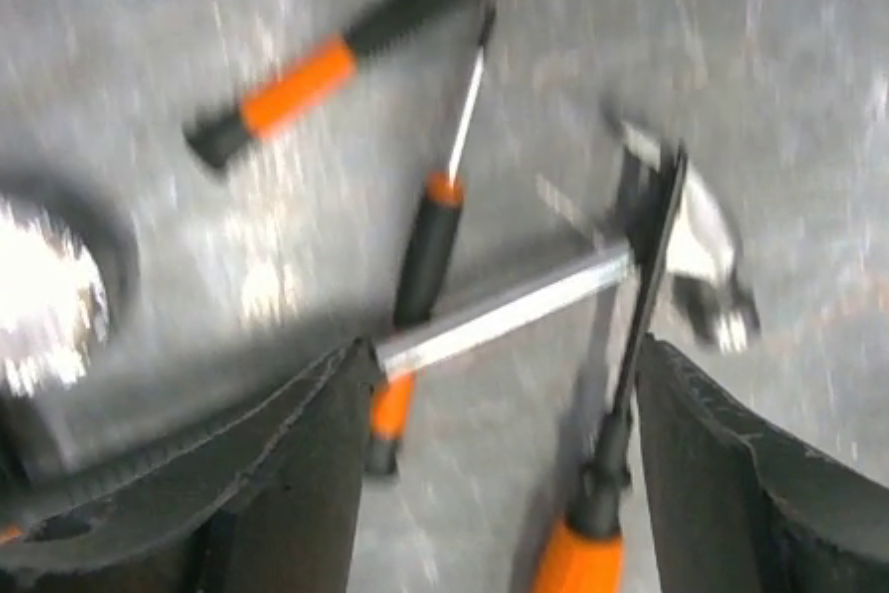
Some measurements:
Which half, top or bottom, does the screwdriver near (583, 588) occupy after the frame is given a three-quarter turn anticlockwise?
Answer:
bottom
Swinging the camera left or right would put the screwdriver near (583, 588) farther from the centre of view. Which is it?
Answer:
left
